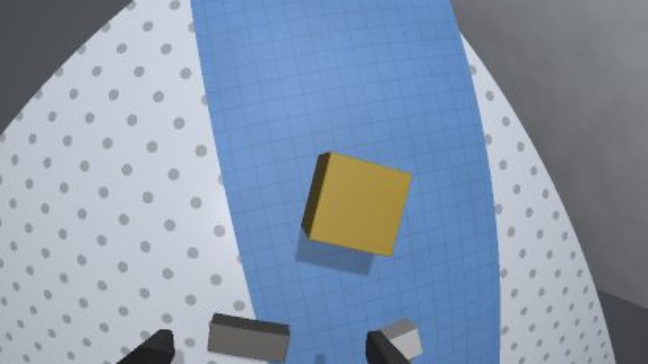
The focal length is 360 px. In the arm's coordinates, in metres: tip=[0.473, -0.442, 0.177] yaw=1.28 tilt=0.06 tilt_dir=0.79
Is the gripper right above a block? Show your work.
Block: at (248, 338)
Going straight down, the gripper lands at: (268, 273)
Gap right in the picture ≈ -0.016 m
Gap up in the picture ≈ -0.045 m
Picture right, in the arm's axes = (cos(yaw), sin(yaw)) = (cos(1.28), sin(1.28)) = (0.287, 0.958)
Picture up, in the arm's axes = (-sin(yaw), cos(yaw)) = (-0.958, 0.287)
Move = gap right × picture right + gap up × picture up = -0.016 × (0.287, 0.958) + (-0.045) × (-0.958, 0.287) = (0.039, -0.028) m
Goal = tip + move = (0.473, -0.442) + (0.039, -0.028) = (0.512, -0.470) m
Distance to move = √(0.039² + (-0.028)²) = 0.048 m
Lined up (within 0.02 m)? 0.048 ≥ 0.02, so no
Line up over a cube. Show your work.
Cube: at (355, 204)
Going straight down, the gripper lands at: (268, 273)
Gap right in the picture ≈ 0.056 m
Gap up in the picture ≈ 0.061 m
Picture right, in the arm's axes = (cos(yaw), sin(yaw)) = (cos(1.28), sin(1.28)) = (0.287, 0.958)
Picture up, in the arm's axes = (-sin(yaw), cos(yaw)) = (-0.958, 0.287)
Move = gap right × picture right + gap up × picture up = 0.056 × (0.287, 0.958) + 0.061 × (-0.958, 0.287) = (-0.042, 0.071) m
Goal = tip + move = (0.473, -0.442) + (-0.042, 0.071) = (0.431, -0.371) m
Distance to move = √((-0.042)² + 0.071²) = 0.082 m
Lined up before moving (within 0.02 m)? 0.082 ≥ 0.02, so no
